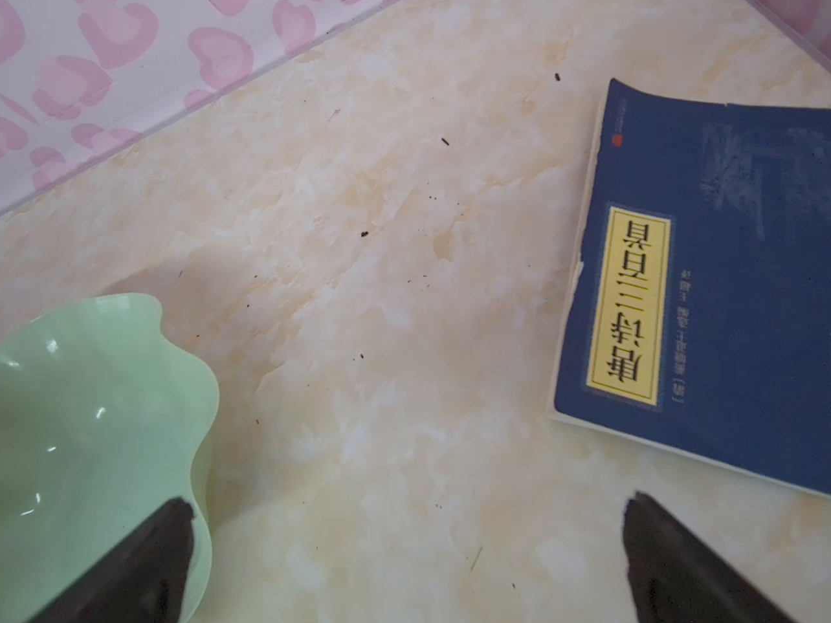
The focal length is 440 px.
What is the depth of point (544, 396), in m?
0.228
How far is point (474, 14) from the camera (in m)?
0.360
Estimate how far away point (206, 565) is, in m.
0.187
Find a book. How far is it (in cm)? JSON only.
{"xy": [720, 357], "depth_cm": 19.6}
